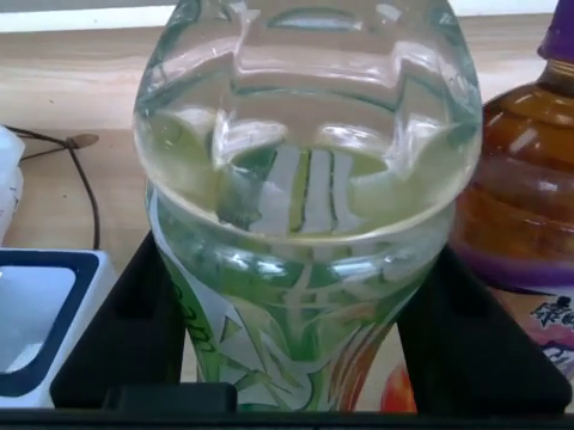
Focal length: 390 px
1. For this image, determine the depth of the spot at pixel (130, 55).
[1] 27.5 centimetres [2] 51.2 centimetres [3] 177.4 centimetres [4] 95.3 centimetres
[2]
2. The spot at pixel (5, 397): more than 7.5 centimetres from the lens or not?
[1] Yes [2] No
[1]
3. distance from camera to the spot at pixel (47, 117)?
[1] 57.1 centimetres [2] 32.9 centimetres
[1]
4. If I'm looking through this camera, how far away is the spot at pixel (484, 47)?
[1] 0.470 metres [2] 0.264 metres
[1]
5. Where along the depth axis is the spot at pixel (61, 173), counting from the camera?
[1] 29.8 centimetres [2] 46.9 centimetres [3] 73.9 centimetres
[2]
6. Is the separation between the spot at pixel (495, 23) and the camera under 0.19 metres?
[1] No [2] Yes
[1]
